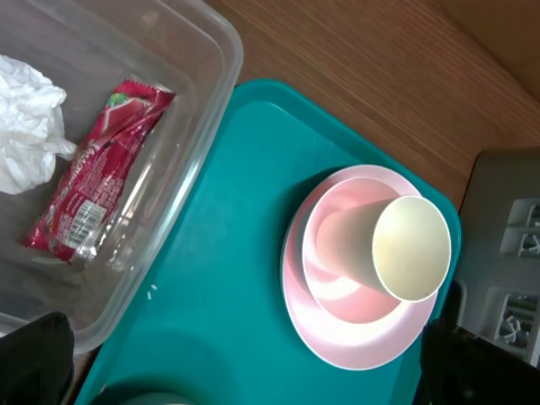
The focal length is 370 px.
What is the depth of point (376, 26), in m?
0.373
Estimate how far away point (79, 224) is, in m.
0.242
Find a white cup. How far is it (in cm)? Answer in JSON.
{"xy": [384, 237], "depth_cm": 25.3}
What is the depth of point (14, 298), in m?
0.237
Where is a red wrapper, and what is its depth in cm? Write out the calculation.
Location: (83, 201)
Edges: (53, 252), (149, 86)
Size in pixels = √((149 − 53)² + (252 − 86)²) = 192 px
True size ≈ 13.1 cm
Depth = focal length × true size / size in pixels = 370 × 13.1 / 192 = 25.2 cm
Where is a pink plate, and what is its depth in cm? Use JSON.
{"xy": [356, 347], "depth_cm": 34.3}
